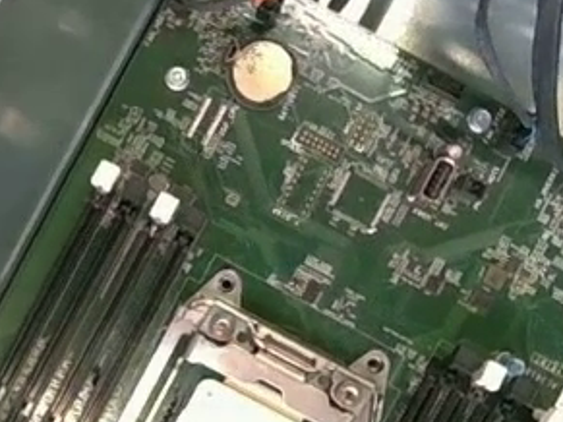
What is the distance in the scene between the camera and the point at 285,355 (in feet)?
0.812

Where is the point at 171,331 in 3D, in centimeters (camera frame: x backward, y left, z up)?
(-24.9, 3.6, -4.0)

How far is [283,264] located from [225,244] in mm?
20

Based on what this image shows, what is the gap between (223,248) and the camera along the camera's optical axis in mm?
253

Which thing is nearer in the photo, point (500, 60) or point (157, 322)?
point (157, 322)

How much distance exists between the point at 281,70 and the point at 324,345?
0.091m

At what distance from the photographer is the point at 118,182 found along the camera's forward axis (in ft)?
0.797

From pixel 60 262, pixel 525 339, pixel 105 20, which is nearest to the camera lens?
pixel 105 20

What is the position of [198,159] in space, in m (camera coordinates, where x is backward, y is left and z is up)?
(-0.253, 0.028, 0.017)

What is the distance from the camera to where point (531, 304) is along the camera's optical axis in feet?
0.866

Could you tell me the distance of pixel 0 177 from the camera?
0.183 metres

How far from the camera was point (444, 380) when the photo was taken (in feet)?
0.818

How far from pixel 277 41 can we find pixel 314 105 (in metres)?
0.024

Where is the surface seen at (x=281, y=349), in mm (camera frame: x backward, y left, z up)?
(-247, 0, -45)

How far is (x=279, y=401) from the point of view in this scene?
24.6cm

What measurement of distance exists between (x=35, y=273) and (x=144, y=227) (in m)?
0.041

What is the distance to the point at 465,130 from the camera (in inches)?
10.39

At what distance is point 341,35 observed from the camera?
0.260m

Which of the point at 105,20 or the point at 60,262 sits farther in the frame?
the point at 60,262

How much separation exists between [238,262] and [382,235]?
0.048 m

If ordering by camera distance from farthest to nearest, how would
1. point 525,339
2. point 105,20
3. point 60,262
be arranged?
point 525,339 → point 60,262 → point 105,20

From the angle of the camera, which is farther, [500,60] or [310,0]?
[500,60]

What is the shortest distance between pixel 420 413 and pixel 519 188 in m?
0.081
